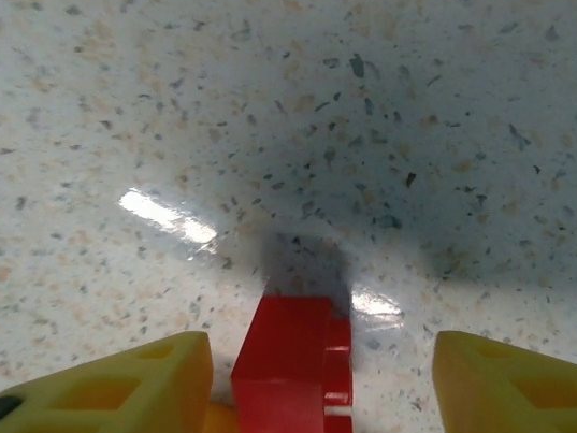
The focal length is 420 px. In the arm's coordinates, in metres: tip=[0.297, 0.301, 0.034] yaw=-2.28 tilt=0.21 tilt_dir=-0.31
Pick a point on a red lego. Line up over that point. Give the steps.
Red lego: pixel (293, 369)
Going straight down, the gripper lands at: (321, 351)
Offset right in the picture ≈ -0.005 m
Offset up in the picture ≈ -0.002 m
Picture right, in the arm's axes = (cos(yaw), sin(yaw)) = (cos(-2.28), sin(-2.28)) = (-0.651, -0.759)
Picture up, in the arm's axes = (-sin(yaw), cos(yaw)) = (0.759, -0.651)
Move = offset right × picture right + offset up × picture up = -0.005 × (-0.651, -0.759) + (-0.002) × (0.759, -0.651) = (0.002, 0.005) m
New position = tip + move = (0.297, 0.301) + (0.002, 0.005) = (0.299, 0.306) m
Distance to move = √(0.002² + 0.005²) = 0.005 m
Lined up before moving (within 0.02 m)? 0.005 < 0.02, so yes
